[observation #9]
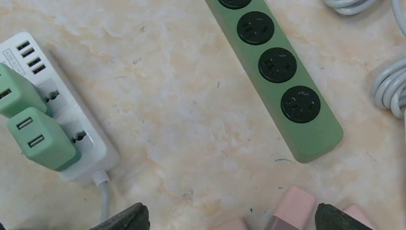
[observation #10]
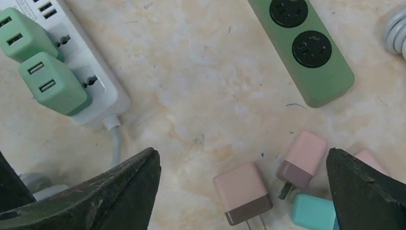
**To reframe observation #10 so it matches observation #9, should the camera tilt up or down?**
Up.

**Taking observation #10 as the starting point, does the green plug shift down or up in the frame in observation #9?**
Down.

